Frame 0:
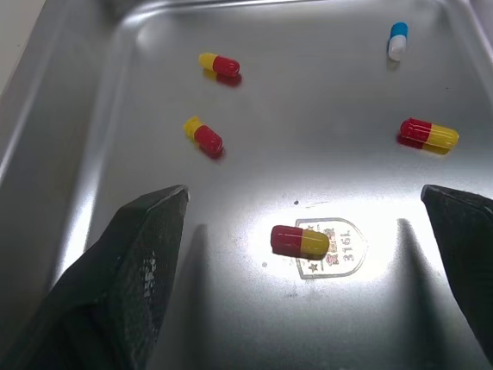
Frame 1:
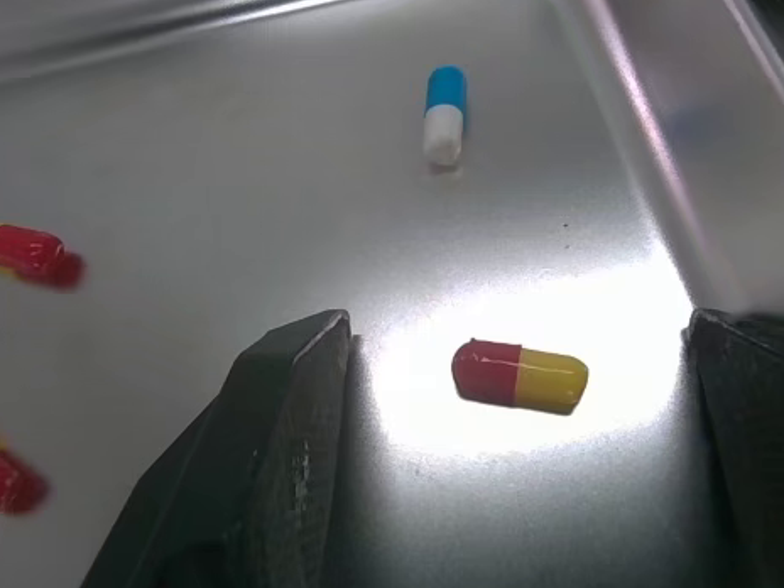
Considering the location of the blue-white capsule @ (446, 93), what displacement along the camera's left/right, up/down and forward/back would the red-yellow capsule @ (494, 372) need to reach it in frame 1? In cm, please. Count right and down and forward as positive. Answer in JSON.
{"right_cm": -0.8, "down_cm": -4.7, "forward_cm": 1.8}
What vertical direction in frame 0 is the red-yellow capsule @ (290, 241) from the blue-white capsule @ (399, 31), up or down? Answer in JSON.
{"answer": "down"}
